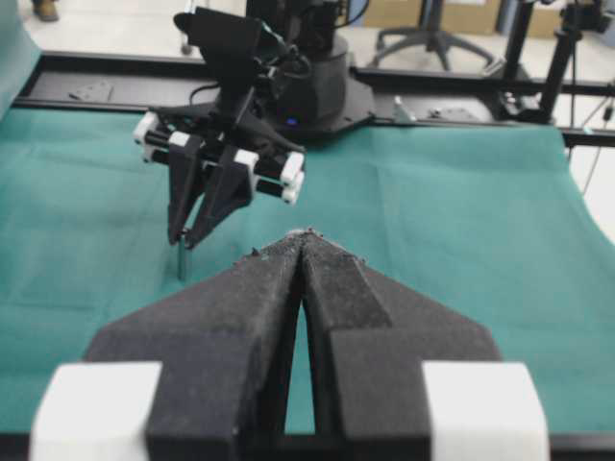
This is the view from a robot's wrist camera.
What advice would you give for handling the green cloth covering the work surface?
Grip it gently to avoid snagging.

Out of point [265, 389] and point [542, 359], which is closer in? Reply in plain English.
Measured from the camera, the closer of point [265, 389] and point [542, 359] is point [265, 389].

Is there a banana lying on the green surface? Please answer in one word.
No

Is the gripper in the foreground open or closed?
The gripper in the foreground appears to be closed.

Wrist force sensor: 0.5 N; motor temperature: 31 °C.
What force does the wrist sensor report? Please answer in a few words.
0.5 N

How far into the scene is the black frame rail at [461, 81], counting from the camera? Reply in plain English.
Measured from the camera, the black frame rail at [461, 81] is 877 millimeters away.

